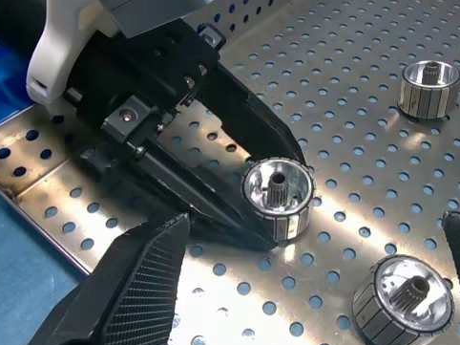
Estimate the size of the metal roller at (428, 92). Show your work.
True size ≈ 3.8 cm
Edges: (425, 118), (433, 61)
Size in the image = √((433 − 425)² + (118 − 61)²) = 58 px
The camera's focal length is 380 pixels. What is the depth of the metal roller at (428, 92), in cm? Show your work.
Distance = focal length × true size / size in the image = 380 × 3.8 / 58 = 24.9 cm
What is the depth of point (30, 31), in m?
0.138
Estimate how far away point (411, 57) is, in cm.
29.5
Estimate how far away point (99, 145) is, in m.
0.151
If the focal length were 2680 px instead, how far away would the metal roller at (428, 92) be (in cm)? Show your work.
Distance = focal length × true size / size in the image = 2680 × 3.8 / 58 = 175.6 cm
